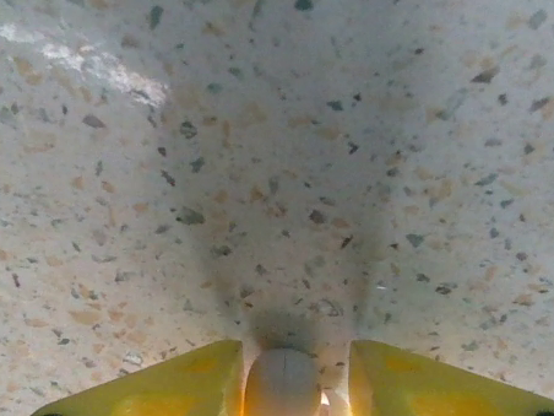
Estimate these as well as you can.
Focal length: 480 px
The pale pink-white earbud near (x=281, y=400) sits 8 mm from the gripper's fingertips.
